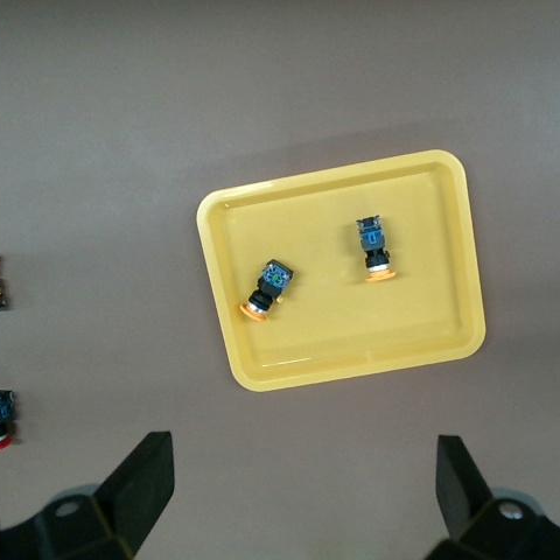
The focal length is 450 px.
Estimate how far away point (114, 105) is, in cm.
56.3
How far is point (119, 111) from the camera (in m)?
0.564
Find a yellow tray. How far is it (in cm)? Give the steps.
Position in the image: (338, 326)
Opposite edges: (213, 294), (474, 249)
Apparent size = √((474 - 213)² + (294 - 249)²) = 265 px
Actual size ≈ 33.3 cm
Depth = focal length · actual size / apparent size = 450 · 33.3 / 265 = 56.5 cm
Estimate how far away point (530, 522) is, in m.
0.101
